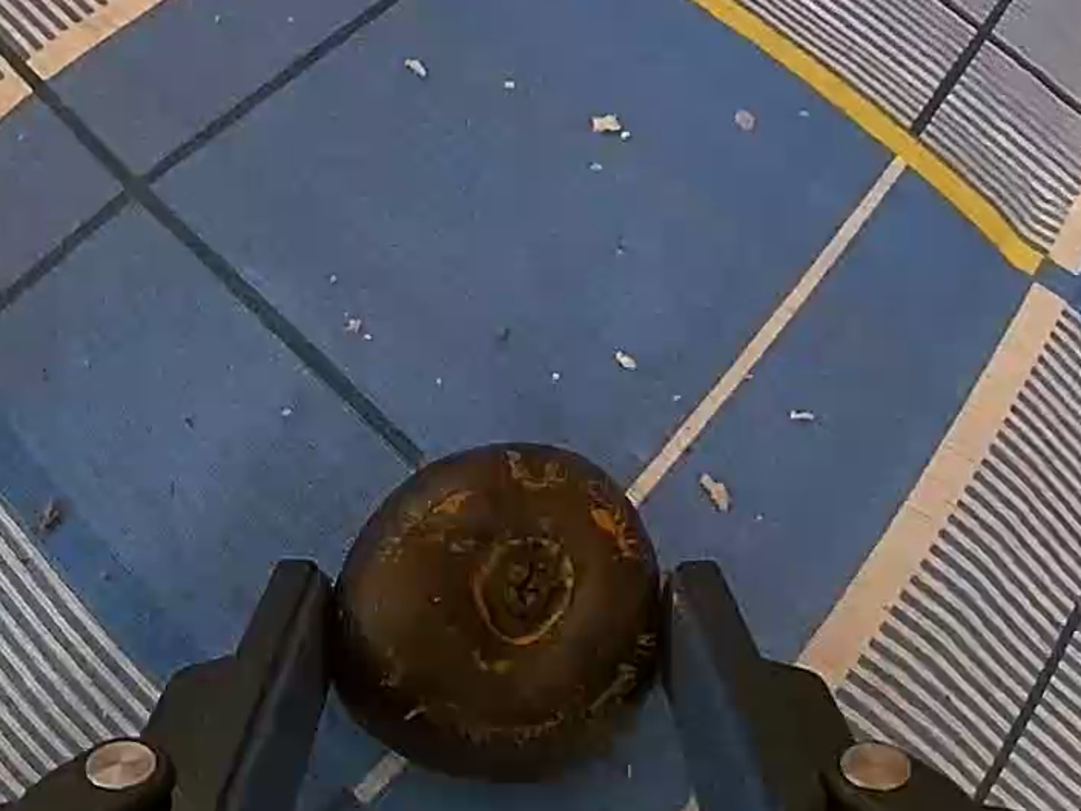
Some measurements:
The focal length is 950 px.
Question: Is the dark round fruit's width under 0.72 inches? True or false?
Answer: false

